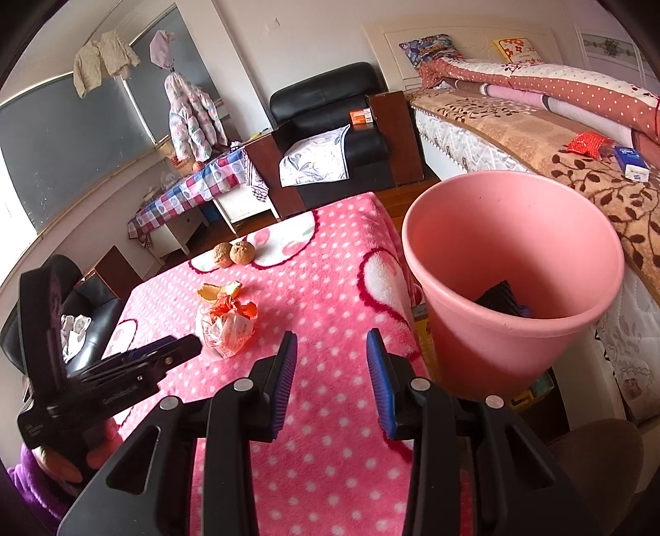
1. So is the spot at pixel (352, 139) further from the camera than 60 centimetres, would you say?
Yes
2. So is the spot at pixel (335, 464) further from the camera than 20 centimetres, would you say?
No
3. So is the spot at pixel (259, 160) further from the camera than 200 centimetres, would you say?
No
4. So is the spot at pixel (131, 205) further from the camera than 80 centimetres, would you say?
Yes
5. So is the spot at pixel (340, 71) further from the camera than 73 centimetres, would you say?
Yes
